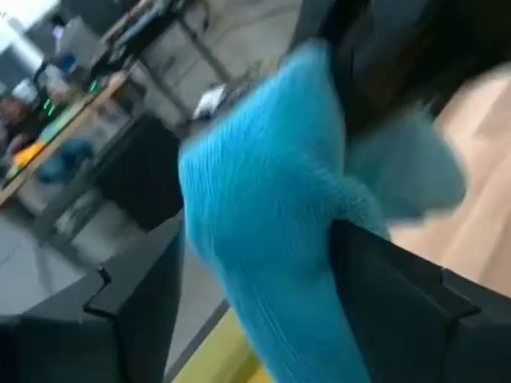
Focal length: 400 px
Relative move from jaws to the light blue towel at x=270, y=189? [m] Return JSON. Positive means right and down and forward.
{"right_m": 0.002, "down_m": -0.016, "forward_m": -0.004}
